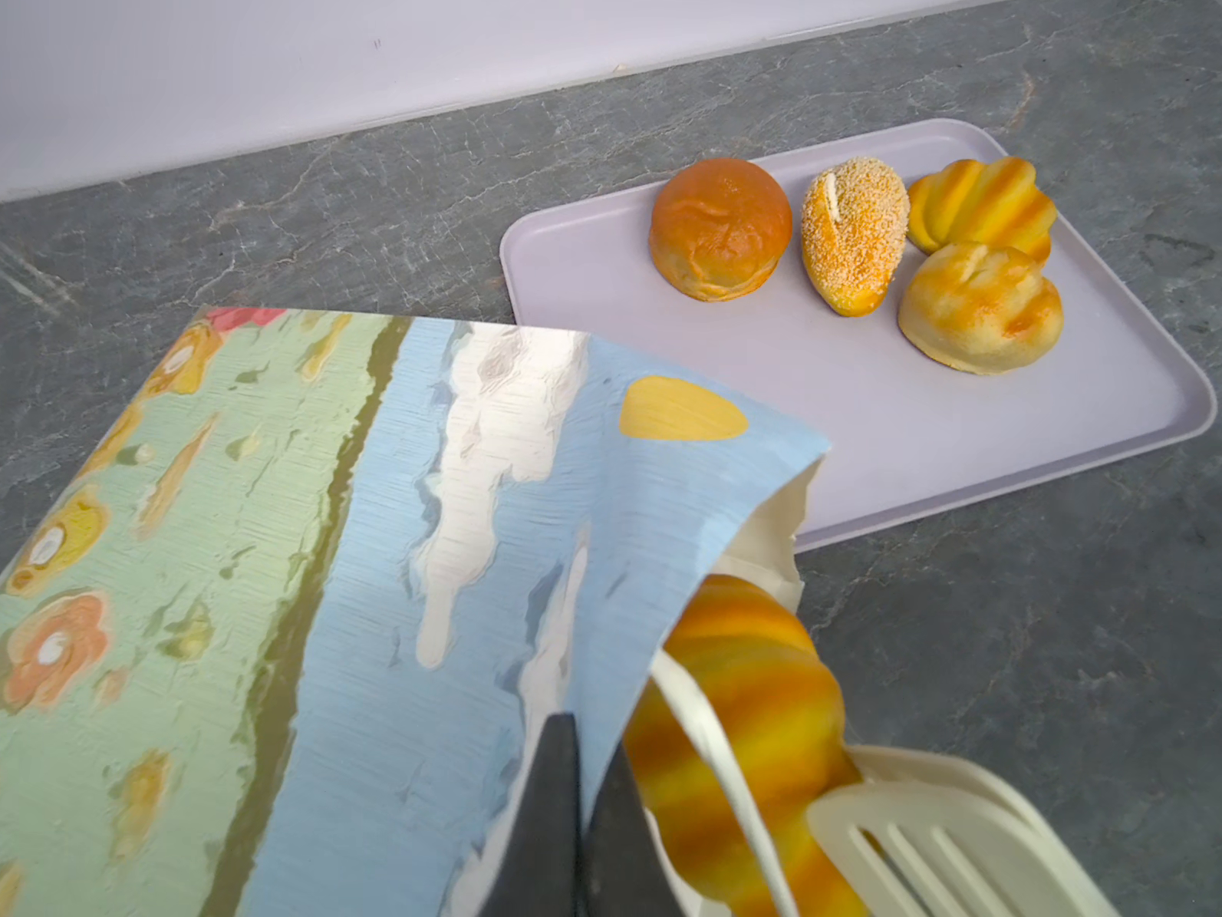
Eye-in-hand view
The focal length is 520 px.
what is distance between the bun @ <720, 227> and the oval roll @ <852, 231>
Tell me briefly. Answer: The direct distance between the bun @ <720, 227> and the oval roll @ <852, 231> works out to 0.080 meters.
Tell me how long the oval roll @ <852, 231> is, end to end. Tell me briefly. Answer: In real life, the oval roll @ <852, 231> is about 0.094 meters long.
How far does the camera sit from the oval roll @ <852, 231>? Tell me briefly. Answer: The oval roll @ <852, 231> has a depth from the camera of 0.318 meters.
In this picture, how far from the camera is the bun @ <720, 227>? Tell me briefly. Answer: From the lens, the bun @ <720, 227> is about 0.324 meters away.
